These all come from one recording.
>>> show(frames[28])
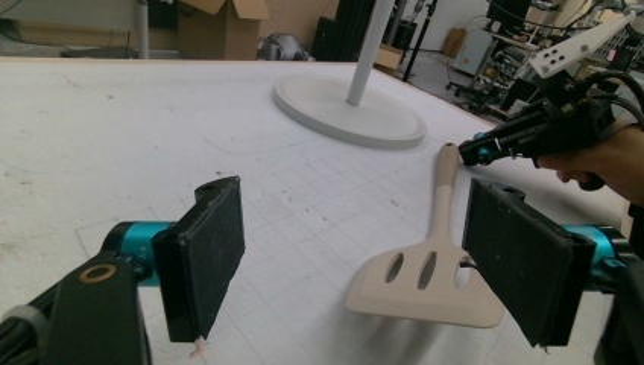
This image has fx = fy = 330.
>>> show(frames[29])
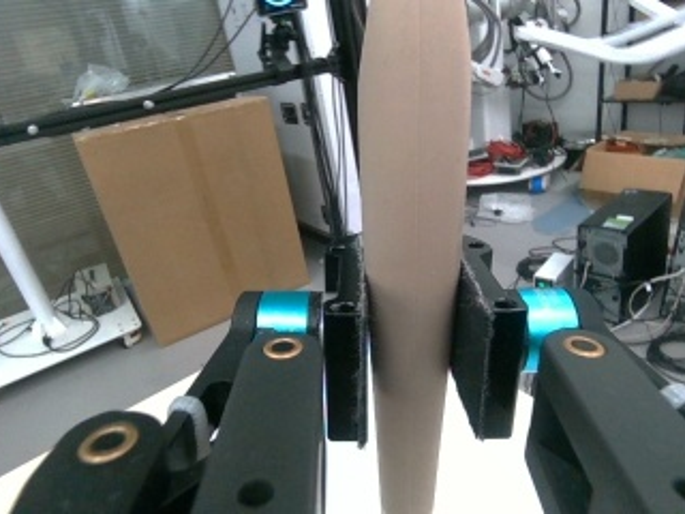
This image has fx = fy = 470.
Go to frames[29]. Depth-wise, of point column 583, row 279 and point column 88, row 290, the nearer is point column 583, row 279.
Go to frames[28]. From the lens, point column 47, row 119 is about 25.8 centimetres away.
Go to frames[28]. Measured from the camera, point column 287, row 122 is 36.6 centimetres away.
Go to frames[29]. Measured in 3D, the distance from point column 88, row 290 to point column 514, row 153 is 252.9 centimetres.
